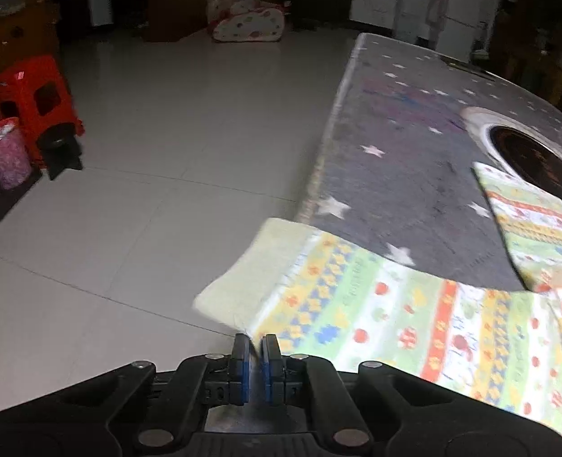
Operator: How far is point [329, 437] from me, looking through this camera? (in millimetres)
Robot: 58 millimetres or so.
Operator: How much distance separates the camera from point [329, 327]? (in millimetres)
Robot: 179 millimetres or so.
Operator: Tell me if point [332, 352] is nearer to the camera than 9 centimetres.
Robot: No
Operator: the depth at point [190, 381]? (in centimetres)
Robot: The camera is 8.3 centimetres from point [190, 381].
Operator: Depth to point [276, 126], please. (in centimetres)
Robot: 172.3 centimetres, roughly.
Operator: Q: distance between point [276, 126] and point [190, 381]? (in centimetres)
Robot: roughly 174.1 centimetres
